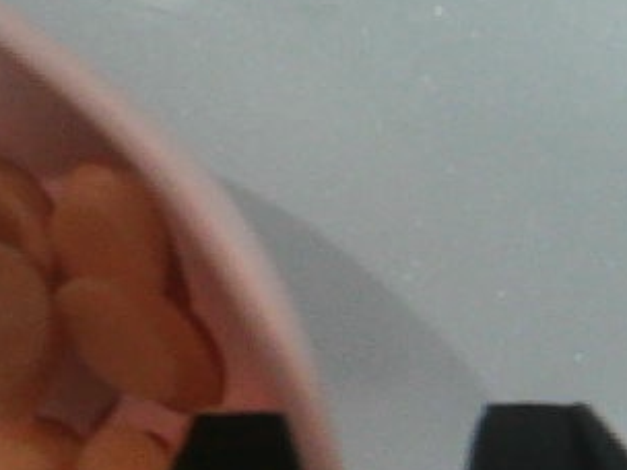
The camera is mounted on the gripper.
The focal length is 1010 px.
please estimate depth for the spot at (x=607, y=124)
5.7 inches.
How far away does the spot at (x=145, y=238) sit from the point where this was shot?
5.7 inches.
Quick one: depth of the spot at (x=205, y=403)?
5.7 inches.
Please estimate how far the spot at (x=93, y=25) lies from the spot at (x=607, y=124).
3.1 inches.
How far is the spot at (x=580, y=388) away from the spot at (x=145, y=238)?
2.7 inches.
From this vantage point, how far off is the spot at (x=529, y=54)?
5.8 inches.
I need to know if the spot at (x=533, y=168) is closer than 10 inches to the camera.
Yes.
